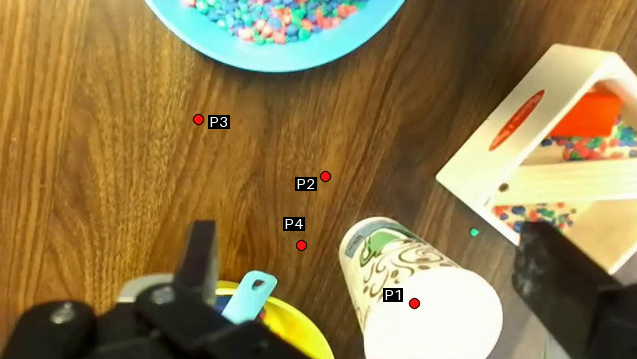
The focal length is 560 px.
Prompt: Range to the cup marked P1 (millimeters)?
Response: 342

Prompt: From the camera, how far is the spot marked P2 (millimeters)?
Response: 429

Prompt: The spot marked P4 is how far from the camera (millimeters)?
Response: 444

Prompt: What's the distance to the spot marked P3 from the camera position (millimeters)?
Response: 390

